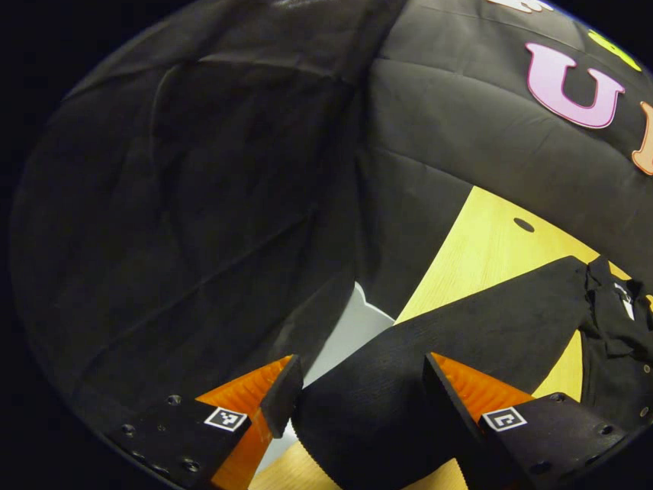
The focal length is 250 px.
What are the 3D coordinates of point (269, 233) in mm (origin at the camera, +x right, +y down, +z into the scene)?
(-107, -25, 443)

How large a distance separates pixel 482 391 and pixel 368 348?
3.12 inches

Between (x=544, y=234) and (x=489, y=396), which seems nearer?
(x=489, y=396)

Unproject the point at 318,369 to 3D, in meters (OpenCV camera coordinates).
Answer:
(-0.050, 0.560, 0.850)

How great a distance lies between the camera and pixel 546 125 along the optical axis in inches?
13.68

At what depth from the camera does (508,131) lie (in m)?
0.43

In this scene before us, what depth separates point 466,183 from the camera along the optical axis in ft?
1.90

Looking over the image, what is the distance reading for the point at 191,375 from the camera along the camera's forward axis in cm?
32.8

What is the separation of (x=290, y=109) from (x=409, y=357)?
1.404 ft

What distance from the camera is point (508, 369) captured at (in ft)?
0.37

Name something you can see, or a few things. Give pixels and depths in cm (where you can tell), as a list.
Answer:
- collar [621,298]
- wooden table [487,246]: 26.9 cm

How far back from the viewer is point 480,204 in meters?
0.42

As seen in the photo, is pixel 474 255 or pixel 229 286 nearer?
pixel 474 255

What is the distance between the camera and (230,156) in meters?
0.30

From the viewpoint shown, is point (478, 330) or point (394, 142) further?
point (394, 142)

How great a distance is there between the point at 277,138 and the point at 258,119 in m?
0.06

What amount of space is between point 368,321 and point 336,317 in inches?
7.13

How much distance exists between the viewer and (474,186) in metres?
0.56
